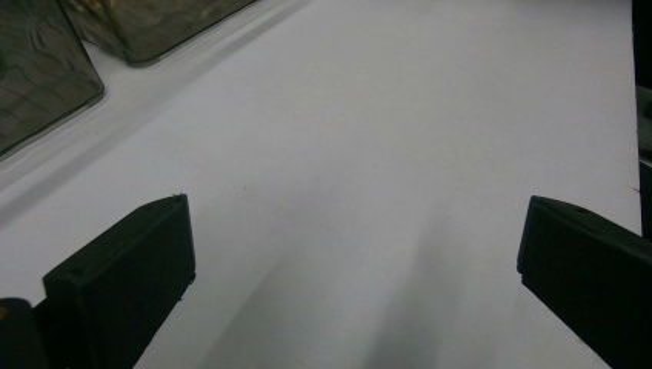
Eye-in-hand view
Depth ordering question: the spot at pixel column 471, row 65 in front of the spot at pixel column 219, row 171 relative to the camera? No.
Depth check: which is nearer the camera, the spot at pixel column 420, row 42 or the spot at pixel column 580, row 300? spot at pixel column 580, row 300
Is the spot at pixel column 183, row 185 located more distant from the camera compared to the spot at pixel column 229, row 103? No.
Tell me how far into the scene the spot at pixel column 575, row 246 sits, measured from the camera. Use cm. 6.9
